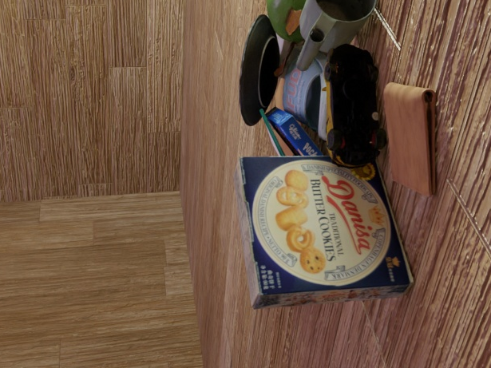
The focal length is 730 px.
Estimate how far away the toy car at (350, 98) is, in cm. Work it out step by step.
Endpoints: (351, 44), (355, 168)
Real span: about 15.4 cm
Apparent span = sqrt((355 - 351)^2 + (168 - 44)^2) = 124 px
Distance from the camera = focal length * real span / apparent span = 730 * 15.4 / 124 = 90.7 cm
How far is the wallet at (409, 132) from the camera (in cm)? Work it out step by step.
Endpoints: (409, 85), (409, 189)
Real span: about 11.3 cm
Apparent span = 189 - 85 = 104 px
Distance from the camera = focal length * real span / apparent span = 730 * 11.3 / 104 = 79.3 cm
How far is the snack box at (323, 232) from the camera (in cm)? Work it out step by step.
Endpoints: (241, 233), (399, 233)
Real span: about 18.7 cm
Apparent span = 399 - 241 = 158 px
Distance from the camera = focal length * real span / apparent span = 730 * 18.7 / 158 = 86.4 cm
